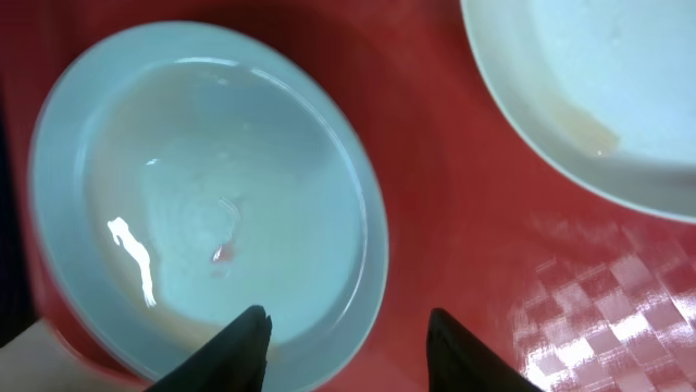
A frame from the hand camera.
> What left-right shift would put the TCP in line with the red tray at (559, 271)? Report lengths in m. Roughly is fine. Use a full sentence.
To be in line with the red tray at (559, 271), the fingertips should slide 0.09 meters to the right.
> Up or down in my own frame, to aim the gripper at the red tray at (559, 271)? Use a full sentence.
To aim directly at the red tray at (559, 271), the end effector must shift, in its own frame, down.
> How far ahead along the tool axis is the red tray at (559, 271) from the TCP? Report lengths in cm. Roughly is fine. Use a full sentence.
Ignoring sideways offset, the red tray at (559, 271) is ahead of the fingertips along the gripper's axis by 5 centimeters.
